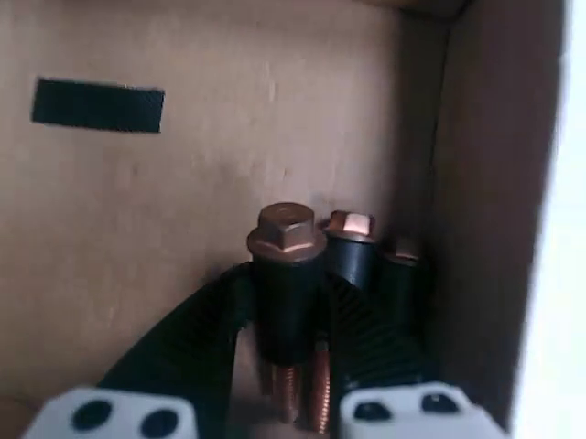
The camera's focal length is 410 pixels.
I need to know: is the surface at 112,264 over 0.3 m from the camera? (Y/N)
N
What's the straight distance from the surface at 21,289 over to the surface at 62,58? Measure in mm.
about 90 mm
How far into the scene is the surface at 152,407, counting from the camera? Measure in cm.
about 7.4 cm
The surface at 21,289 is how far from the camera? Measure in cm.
about 15.1 cm
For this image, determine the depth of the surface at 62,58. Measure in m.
about 0.161 m
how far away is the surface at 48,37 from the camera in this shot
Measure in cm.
about 16.2 cm
